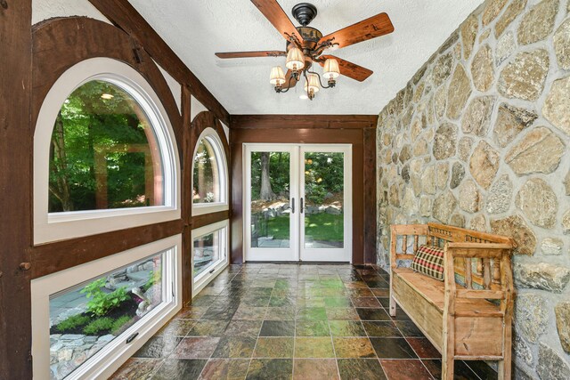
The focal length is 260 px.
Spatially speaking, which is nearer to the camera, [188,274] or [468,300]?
[468,300]

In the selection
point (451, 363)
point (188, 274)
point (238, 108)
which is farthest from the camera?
point (238, 108)

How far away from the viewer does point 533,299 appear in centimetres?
155

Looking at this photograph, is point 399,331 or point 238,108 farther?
point 238,108

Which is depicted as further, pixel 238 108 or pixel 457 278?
pixel 238 108

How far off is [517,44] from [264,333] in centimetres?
284

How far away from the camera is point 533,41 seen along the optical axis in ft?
5.14

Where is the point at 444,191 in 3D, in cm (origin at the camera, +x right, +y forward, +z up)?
(153, 252, -2)

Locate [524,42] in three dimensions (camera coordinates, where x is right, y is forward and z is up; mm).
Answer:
(1473, 1625, 911)

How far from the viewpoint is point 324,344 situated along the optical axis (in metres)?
2.18

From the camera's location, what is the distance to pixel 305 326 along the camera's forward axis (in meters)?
2.47

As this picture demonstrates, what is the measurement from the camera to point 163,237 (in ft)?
8.18

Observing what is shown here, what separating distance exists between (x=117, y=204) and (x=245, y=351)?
5.04 feet

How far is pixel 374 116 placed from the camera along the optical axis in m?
4.61

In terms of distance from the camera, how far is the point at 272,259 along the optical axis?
15.7 feet

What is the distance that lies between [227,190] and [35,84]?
11.2ft

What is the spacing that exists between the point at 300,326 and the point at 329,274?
165 cm

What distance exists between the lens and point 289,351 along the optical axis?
2088mm

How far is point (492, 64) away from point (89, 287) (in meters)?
3.19

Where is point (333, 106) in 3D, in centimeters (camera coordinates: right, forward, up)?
(76, 414, 132)

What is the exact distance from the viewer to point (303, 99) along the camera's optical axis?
3.84m

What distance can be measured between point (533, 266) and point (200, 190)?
11.2 feet

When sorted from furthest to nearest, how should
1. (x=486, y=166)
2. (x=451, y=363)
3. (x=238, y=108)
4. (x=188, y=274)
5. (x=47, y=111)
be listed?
(x=238, y=108) > (x=188, y=274) > (x=486, y=166) > (x=451, y=363) > (x=47, y=111)
